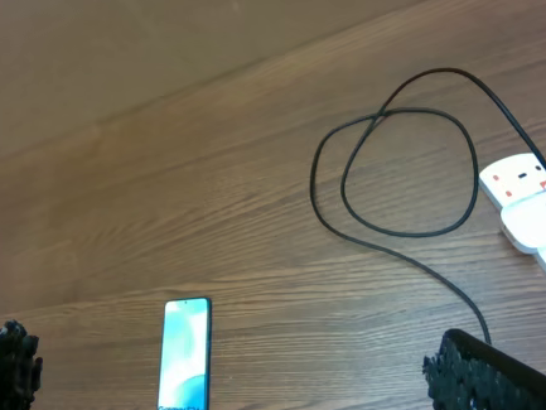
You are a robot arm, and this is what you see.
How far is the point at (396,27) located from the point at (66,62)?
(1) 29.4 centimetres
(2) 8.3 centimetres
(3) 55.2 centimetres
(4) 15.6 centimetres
3
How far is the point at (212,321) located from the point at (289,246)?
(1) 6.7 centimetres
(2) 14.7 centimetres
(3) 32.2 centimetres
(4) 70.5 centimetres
2
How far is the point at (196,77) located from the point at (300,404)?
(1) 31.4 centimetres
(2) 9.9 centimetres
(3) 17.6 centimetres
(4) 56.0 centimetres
4
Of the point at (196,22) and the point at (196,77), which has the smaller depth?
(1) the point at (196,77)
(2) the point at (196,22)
2
